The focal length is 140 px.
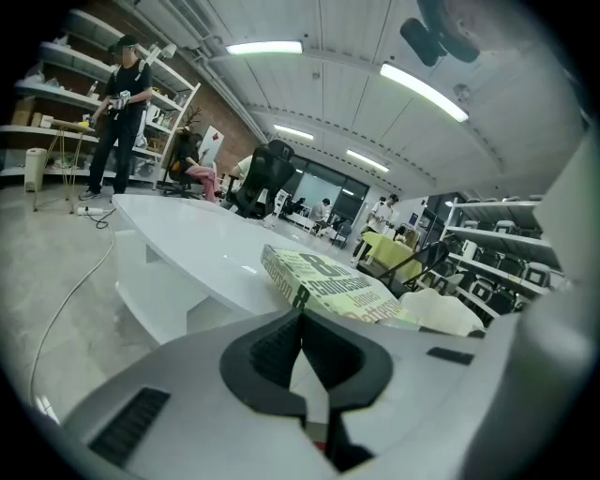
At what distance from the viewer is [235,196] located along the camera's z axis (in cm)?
142.9

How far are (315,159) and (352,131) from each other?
190.9 centimetres

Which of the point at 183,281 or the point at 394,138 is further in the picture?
the point at 394,138

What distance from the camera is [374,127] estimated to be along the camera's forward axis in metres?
2.336

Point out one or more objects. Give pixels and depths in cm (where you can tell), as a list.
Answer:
- table (187,234): 29.2 cm
- book (337,286)

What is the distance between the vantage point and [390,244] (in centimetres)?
189.2

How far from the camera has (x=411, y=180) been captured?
333.9 centimetres

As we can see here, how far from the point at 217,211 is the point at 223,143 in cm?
423.4

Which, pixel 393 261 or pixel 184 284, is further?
pixel 393 261

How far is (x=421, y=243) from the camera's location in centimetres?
489.6

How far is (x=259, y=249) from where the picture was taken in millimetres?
399

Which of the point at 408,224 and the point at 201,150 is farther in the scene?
the point at 408,224

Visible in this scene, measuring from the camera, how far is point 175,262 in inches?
7.60

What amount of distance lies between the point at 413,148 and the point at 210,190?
412.3cm

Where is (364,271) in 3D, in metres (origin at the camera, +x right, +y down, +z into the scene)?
(0.474, 0.224, 0.954)

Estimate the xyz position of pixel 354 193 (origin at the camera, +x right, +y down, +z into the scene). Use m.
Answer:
(1.976, -1.641, 4.627)

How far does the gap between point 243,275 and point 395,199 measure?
3625mm

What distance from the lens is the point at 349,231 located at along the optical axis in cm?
439.6
